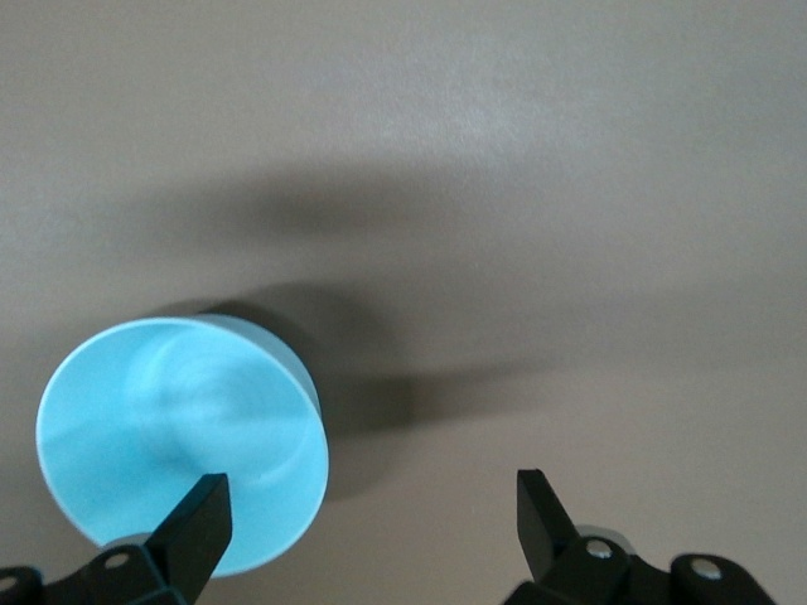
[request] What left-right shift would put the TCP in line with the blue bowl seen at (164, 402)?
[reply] Left: 4.4 inches.
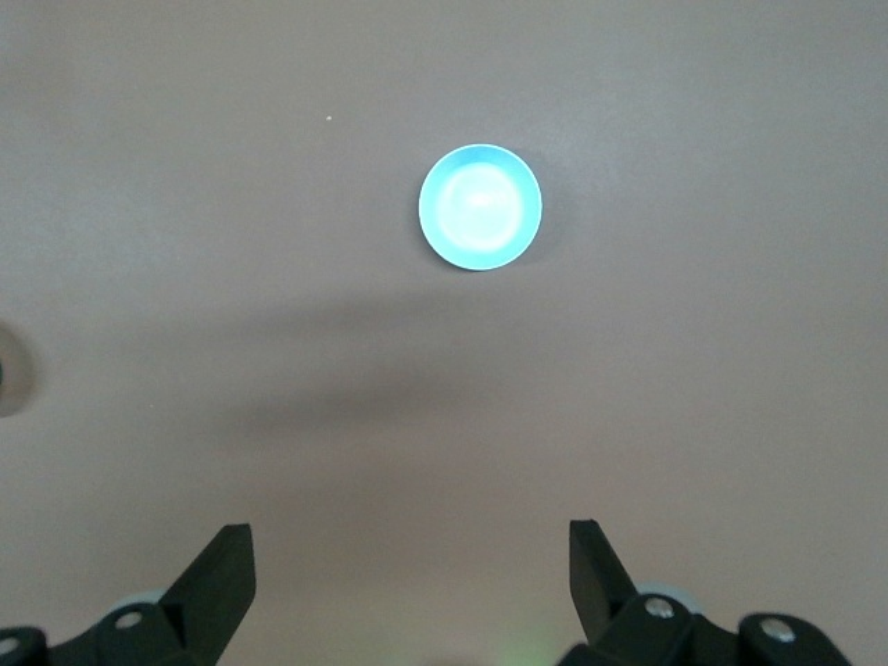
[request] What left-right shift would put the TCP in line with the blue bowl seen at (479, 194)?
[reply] Right: 1.9 inches.
